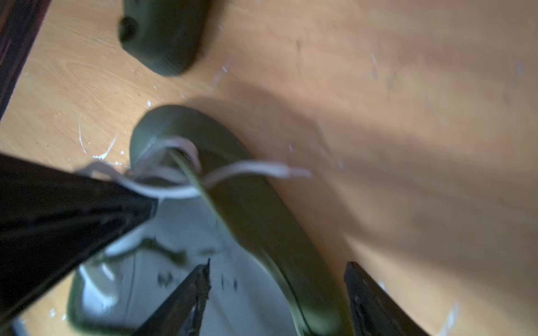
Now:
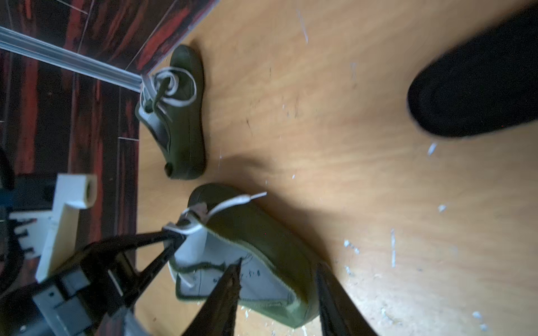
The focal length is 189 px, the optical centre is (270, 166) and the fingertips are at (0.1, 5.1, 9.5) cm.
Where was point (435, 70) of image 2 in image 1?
out of view
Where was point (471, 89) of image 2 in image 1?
out of view
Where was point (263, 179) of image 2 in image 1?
[286, 142]
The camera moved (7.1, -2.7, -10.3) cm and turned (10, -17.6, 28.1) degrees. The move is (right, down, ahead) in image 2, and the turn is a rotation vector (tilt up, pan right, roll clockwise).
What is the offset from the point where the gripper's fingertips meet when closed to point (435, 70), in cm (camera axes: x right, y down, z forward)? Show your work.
Same point in image 1: out of view, so can't triangulate
Estimated depth ≈ 15.0 cm
Right of the camera ≈ 13.1 cm
Down from the camera ≈ -7.1 cm
Offset = (right, down, depth) − fingertips = (13.1, -7.1, 15.0) − (0.1, 5.1, 9.5) = (13.0, -12.2, 5.5) cm
Is that point where the fingertips would close? no
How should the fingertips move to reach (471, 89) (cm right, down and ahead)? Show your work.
Same point in image 1: out of view, so can't triangulate
Estimated depth ≈ 13.6 cm
Right of the camera ≈ 14.5 cm
Down from the camera ≈ -5.2 cm
Offset = (right, down, depth) − fingertips = (14.5, -5.2, 13.6) − (0.1, 5.1, 9.5) = (14.4, -10.3, 4.1) cm
Is that point where the fingertips would close? no
